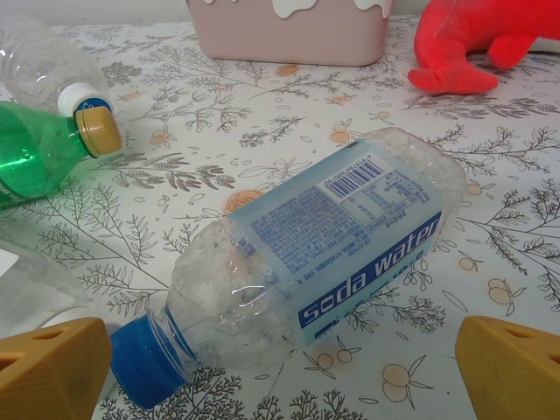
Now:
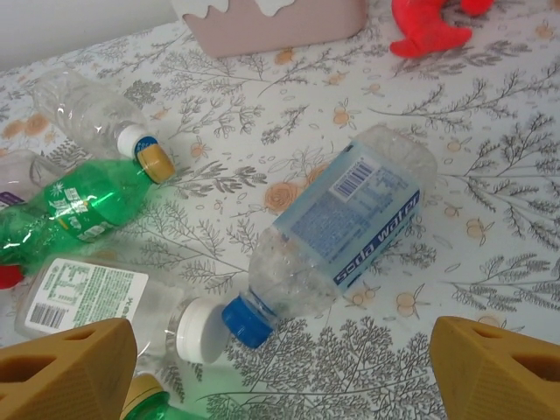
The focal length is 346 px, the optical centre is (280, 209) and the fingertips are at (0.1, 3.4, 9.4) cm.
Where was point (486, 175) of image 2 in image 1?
[514, 228]
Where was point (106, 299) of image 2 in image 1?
out of view
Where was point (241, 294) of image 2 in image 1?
[150, 313]
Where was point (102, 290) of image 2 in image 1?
out of view
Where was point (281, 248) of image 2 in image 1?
[229, 247]
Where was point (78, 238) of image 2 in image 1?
out of view
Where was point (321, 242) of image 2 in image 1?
[292, 249]
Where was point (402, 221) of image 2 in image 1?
[409, 256]
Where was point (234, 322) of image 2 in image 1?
[122, 352]
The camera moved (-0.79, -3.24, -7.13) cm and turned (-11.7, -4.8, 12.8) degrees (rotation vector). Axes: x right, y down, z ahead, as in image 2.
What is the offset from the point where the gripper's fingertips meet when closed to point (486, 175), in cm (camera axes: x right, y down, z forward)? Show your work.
Same point in image 1: (514, 228)
Lens distortion: small
Corrected for the turn = (514, 228) rotated by (11.7, 4.8, -12.8) degrees = (556, 95)
Parallax in y = 95 - 175 = -80 px
Pixels from centre = 95 - 209 = -114 px
Depth = (focal length · move down - pixels from centre · move ahead) / parallax = (346 · (-3.24) - (-114) · (-7.13)) / (-80) = (-1121.04 - 812.82) / (-80) = -1933.86 / (-80) = 24.2 cm
Right of the camera ≈ 14.6 cm
Down from the camera ≈ -2.4 cm
Offset = (right, down, depth) - fingertips = (14.6, -2.4, 24.2) - (0.1, 3.4, 9.4) = (14.5, -5.8, 14.8) cm
Would closing now pinch that exact spot? no
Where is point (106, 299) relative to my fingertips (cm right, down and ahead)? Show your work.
Same point in image 1: out of view, so can't triangulate
Depth by eye ≈ 23.9 cm
Right of the camera ≈ -12.2 cm
Down from the camera ≈ 6.3 cm
Offset = (right, down, depth) - fingertips = (-12.2, 6.3, 23.9) - (0.1, 3.4, 9.4) = (-12.3, 2.9, 14.5) cm
Would closing now pinch that exact spot? no
